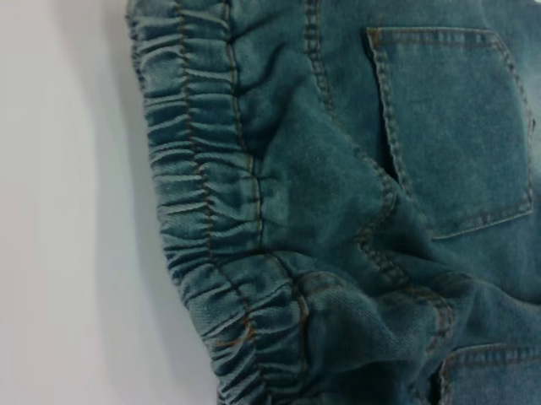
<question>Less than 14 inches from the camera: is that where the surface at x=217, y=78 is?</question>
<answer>yes</answer>
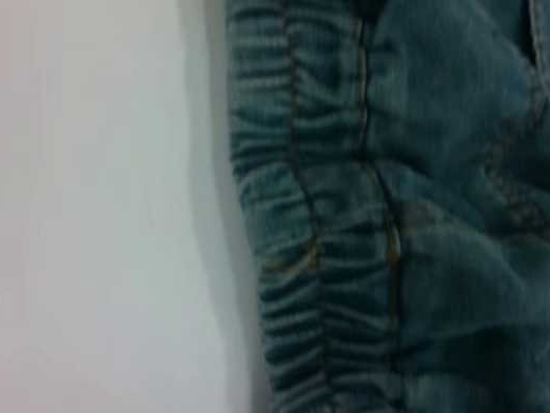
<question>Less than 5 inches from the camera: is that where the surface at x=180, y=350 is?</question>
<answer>no</answer>
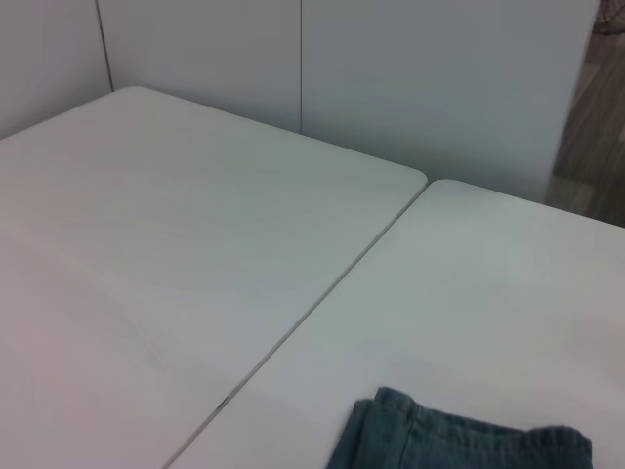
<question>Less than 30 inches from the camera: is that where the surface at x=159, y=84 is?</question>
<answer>no</answer>
